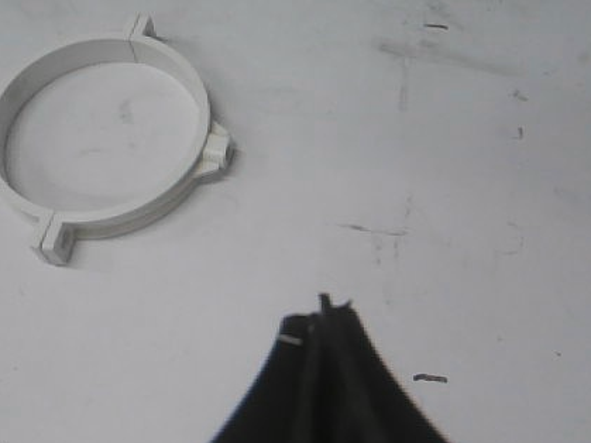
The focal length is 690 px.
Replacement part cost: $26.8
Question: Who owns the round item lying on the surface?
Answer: I can't tell who owns it from the photo.

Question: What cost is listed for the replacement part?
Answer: $26.8

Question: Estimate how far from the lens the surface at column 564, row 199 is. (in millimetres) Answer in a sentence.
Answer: I'd say 369 mm.

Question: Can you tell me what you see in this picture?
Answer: A white ring-shaped clamp lies at the upper left of a pale, scuffed surface, with a dark, blurry gripper at the bottom of the view.

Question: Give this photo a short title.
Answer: White ring clamp on a scuffed surface

